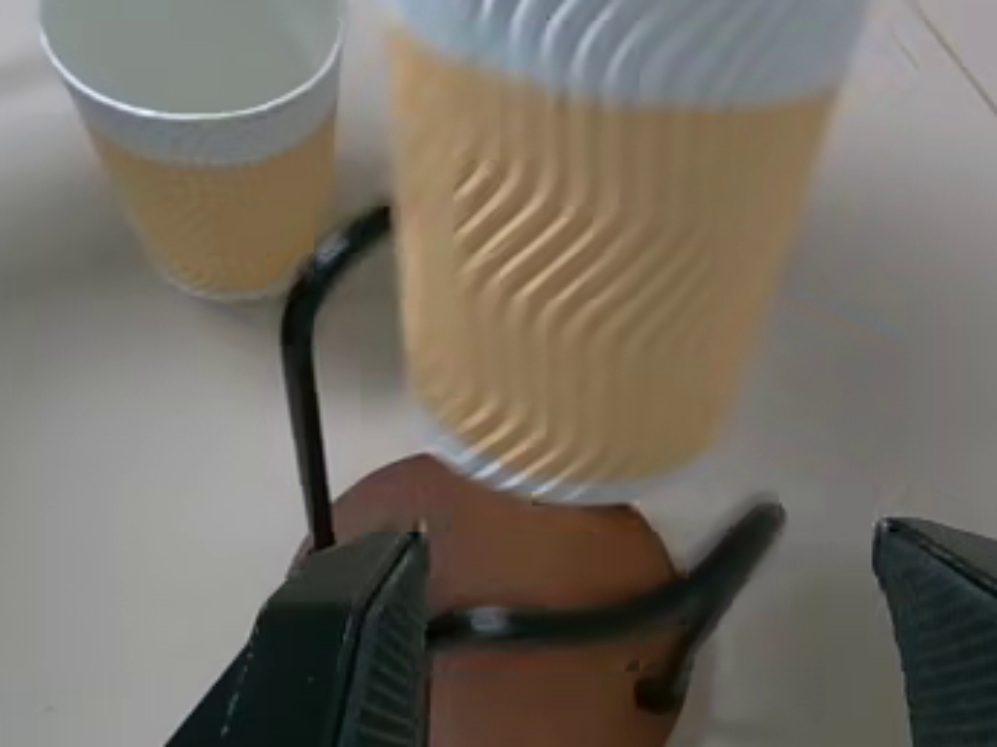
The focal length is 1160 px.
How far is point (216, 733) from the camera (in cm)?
7.0
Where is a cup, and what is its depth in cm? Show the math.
Position in the image: (193, 24)
Endpoints: (99, 157), (341, 36)
Span in the image = √((341 - 99)² + (157 - 36)²) = 271 px
True span ≈ 6.7 cm
Depth = focal length · true span / span in the image = 1160 · 6.7 / 271 = 28.7 cm
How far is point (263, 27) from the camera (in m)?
0.310
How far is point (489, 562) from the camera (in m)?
0.305
